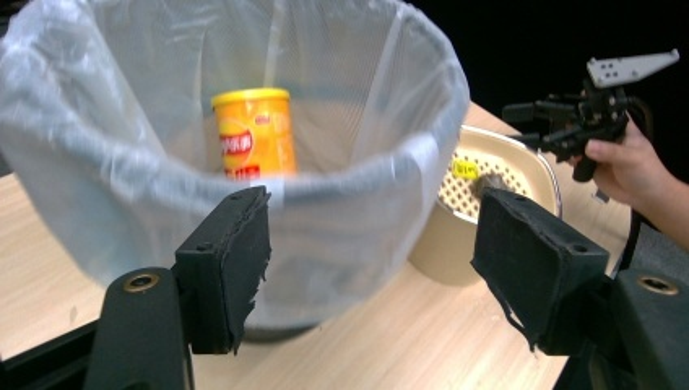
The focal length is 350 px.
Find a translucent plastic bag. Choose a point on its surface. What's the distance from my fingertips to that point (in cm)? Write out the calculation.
Where the fingertips would meet: pixel (374, 218), depth ≈ 11.4 cm
Translucent plastic bag: pixel (116, 65), depth ≈ 20.8 cm
Forward = object depth - fingertip depth = 20.8 - 11.4 = 9.4 cm
Right of the fingertips ≈ -14.5 cm
Down from the fingertips ≈ -8.4 cm
Total distance = sqrt(forward^2 + right^2 + down^2) = sqrt(9.4^2 + (-14.5)^2 + (-8.4)^2) = 19.2 cm
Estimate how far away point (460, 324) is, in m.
0.404
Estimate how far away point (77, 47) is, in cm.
18.7
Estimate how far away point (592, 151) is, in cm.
41.9
